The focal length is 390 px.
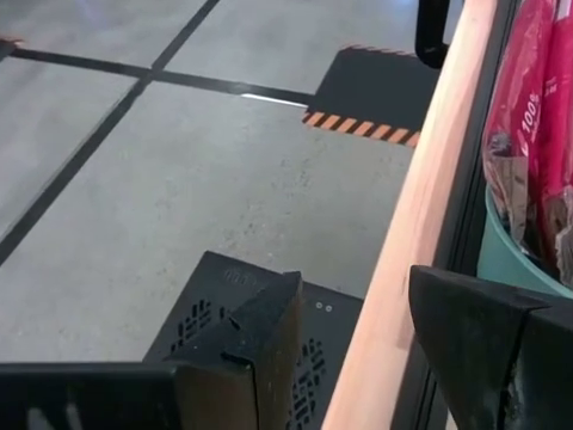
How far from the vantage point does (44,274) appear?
1.232 metres

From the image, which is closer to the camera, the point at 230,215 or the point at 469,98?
the point at 469,98

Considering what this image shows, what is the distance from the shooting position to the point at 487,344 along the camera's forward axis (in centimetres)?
6.2

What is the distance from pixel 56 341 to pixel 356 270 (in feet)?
2.735

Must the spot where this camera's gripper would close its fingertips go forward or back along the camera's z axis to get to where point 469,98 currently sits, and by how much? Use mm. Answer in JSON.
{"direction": "forward", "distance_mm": 112}

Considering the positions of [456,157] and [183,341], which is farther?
[183,341]

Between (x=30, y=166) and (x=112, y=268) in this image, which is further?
(x=30, y=166)

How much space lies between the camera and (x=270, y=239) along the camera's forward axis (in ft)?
3.645

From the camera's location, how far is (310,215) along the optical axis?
3.698ft

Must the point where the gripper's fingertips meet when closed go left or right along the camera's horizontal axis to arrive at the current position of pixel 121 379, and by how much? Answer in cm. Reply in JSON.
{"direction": "left", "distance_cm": 3.4}

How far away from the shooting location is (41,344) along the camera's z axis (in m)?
1.093

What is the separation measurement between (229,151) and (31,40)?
152.2 centimetres

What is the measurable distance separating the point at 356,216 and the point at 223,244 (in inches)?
15.40

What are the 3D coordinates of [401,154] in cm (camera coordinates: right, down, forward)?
(36.4, -19.0, 119.5)

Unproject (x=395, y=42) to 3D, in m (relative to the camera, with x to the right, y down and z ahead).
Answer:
(0.446, -0.702, 1.543)

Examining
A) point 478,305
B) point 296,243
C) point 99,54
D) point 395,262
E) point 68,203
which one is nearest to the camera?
point 478,305

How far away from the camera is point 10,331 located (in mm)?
1141

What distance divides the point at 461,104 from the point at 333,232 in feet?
2.837

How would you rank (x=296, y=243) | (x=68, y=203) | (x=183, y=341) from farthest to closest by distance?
(x=68, y=203) > (x=296, y=243) > (x=183, y=341)

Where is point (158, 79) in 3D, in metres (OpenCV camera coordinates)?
(-0.548, -0.582, 1.710)

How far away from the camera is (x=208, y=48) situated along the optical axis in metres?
1.785

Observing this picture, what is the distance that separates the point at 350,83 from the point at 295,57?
31.4 cm

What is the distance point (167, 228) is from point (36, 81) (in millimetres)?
1232

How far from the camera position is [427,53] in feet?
1.358

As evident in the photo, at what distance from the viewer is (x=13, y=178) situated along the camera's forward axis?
1.520 m

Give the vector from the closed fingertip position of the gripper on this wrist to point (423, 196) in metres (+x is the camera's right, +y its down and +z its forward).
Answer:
(0.053, -0.030, 0.089)

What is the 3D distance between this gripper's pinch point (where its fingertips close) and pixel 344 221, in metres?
0.994
